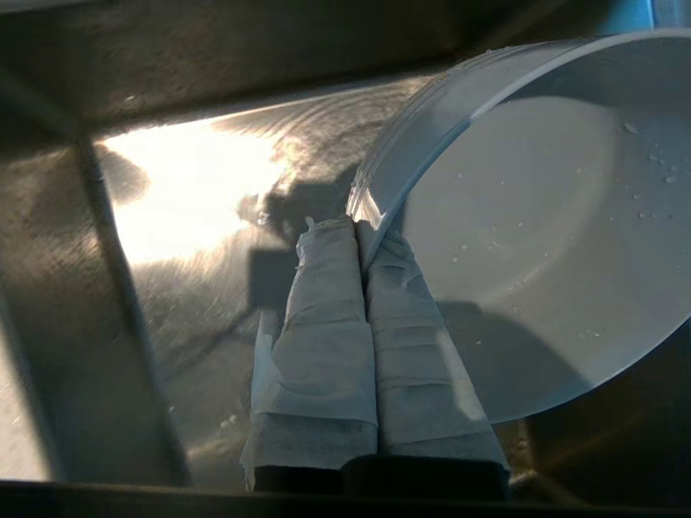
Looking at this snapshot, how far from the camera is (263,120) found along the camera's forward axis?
442mm

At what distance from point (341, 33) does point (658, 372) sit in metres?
0.362

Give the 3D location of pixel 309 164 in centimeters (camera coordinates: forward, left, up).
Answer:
(45.9, 3.7, 9.4)

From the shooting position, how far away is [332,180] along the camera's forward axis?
0.466 metres

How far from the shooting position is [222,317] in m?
0.451

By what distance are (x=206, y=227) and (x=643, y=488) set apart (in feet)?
1.513

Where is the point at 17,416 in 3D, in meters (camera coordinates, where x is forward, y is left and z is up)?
(0.212, 0.160, -0.077)

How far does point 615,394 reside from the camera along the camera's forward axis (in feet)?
1.388

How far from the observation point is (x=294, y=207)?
18.08 inches

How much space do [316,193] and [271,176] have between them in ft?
0.155

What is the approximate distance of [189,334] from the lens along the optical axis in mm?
443

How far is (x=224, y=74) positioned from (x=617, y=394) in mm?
433

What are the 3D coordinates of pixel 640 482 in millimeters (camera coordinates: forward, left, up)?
(428, -261, -198)

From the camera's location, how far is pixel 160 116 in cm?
41.5

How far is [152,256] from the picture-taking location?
0.427 meters

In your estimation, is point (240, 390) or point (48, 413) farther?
point (240, 390)

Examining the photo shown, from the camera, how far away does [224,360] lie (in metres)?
0.456

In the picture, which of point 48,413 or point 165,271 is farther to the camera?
point 165,271

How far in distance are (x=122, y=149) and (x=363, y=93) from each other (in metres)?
0.238

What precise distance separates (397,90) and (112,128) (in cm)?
27.8

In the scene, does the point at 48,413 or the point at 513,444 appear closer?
the point at 48,413
